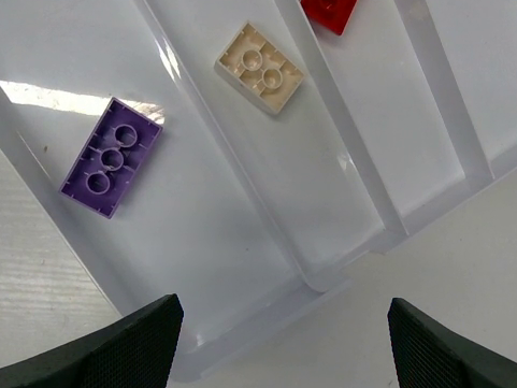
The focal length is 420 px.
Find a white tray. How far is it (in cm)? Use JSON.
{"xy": [441, 89], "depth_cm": 30.8}
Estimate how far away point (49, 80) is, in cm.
24.6
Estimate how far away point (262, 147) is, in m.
0.29
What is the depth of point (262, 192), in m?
0.29
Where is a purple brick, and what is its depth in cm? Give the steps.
Position in the image: (123, 138)
Edges: (84, 205), (137, 113)
Span in pixels = √((137 − 84)² + (205 − 113)²) = 106 px
Physical span ≈ 6.3 cm
Distance from the camera = focal length × physical span / span in pixels = 420 × 6.3 / 106 = 25.0 cm
